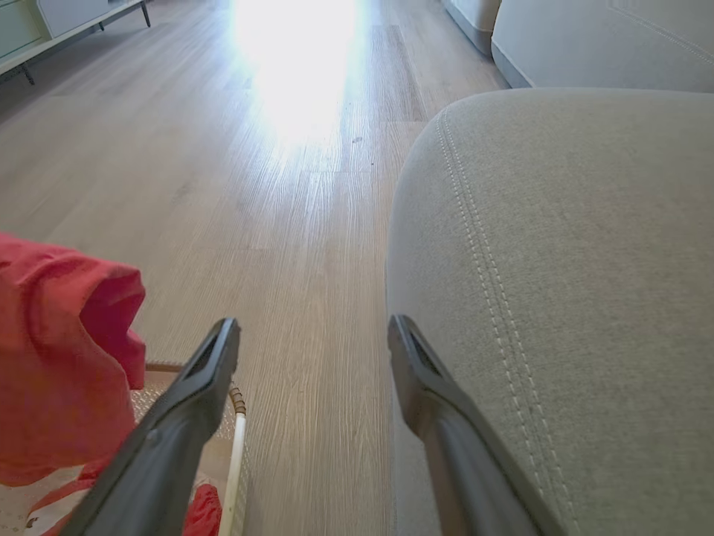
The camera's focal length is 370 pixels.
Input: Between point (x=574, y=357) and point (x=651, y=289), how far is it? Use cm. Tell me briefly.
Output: Straight line: 5.4 cm.
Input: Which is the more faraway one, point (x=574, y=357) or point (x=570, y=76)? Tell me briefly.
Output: The more distant is point (x=570, y=76).
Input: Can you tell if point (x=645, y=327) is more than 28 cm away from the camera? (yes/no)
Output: no
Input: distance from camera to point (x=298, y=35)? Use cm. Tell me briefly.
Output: Roughly 175.6 cm.
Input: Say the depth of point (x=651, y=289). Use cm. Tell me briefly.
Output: It's 19.3 cm away.
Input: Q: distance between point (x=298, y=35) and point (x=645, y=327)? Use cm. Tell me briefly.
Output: Somewhere around 199.5 cm.
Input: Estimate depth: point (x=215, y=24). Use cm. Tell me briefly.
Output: I'd say 196.1 cm.
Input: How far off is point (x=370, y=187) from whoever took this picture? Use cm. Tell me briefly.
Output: About 87.8 cm.
